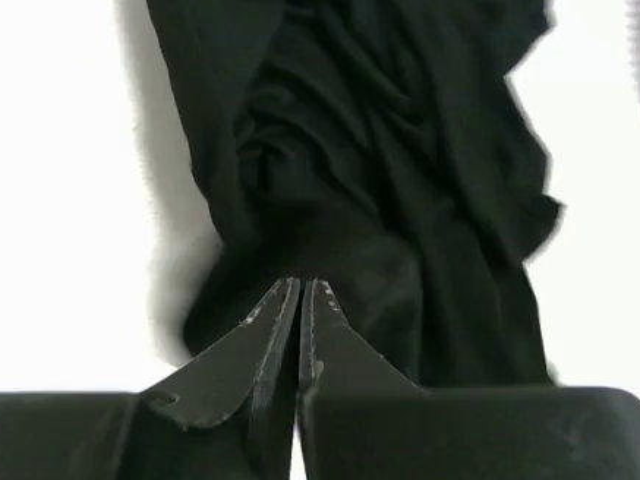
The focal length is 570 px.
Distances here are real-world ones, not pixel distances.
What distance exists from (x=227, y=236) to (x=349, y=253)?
0.062 m

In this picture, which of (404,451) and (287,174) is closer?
(404,451)

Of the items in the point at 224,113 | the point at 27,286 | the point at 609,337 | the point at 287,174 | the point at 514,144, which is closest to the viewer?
the point at 27,286

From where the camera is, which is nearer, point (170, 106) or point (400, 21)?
point (170, 106)

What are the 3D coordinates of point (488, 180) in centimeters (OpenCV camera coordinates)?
(10.7, -3.8, 36.1)

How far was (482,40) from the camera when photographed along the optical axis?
0.377 metres

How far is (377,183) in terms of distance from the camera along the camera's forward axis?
1.106 feet

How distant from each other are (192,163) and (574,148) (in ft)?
0.995

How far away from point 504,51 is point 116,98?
0.262 meters

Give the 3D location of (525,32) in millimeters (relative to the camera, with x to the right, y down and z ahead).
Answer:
(148, -150, 409)

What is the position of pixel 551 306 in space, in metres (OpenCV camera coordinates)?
(0.168, 0.048, 0.413)

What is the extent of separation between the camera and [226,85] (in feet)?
0.930

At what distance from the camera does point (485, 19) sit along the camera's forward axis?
1.260ft

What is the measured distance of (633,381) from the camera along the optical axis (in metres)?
0.454

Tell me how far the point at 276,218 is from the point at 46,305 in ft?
0.378

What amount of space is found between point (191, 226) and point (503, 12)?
0.265 metres

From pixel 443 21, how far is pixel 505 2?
7.4 centimetres

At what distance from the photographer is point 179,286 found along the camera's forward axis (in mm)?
284

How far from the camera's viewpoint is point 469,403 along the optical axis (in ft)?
0.109

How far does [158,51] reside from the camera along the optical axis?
0.939ft

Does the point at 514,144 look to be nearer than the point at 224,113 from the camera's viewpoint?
No

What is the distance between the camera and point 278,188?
30.3cm

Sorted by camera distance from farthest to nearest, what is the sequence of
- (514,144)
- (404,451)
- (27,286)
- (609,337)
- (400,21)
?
(609,337) → (514,144) → (400,21) → (27,286) → (404,451)
